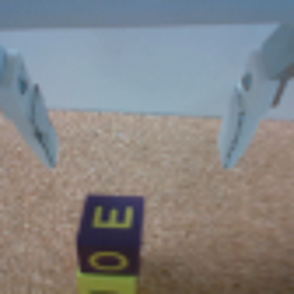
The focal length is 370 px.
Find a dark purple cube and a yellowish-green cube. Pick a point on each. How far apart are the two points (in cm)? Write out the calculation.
Dark purple cube: pixel (110, 236), depth ≈ 19.9 cm
Yellowish-green cube: pixel (85, 281), depth ≈ 22.3 cm
Gap in the image plane ≈ 3.7 cm
Depth gap = 22.3 − 19.9 = 2.4 cm
Total distance = √(gap in the image plane² + depth gap²) = √(3.7² + 2.4²) = 4.4 cm
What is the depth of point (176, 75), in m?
0.365
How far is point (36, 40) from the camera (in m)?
0.355
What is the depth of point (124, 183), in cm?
31.7
